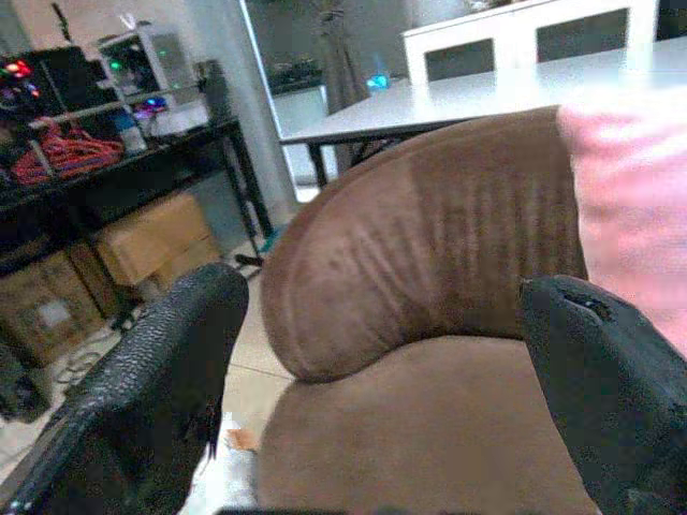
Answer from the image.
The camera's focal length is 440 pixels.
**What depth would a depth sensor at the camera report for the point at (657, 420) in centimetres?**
about 6.1 cm

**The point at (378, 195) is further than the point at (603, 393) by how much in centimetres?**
about 71.9 cm

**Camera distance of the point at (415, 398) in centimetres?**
about 67.5 cm

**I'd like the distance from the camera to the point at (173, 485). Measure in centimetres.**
about 7.0 cm

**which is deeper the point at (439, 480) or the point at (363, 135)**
the point at (363, 135)

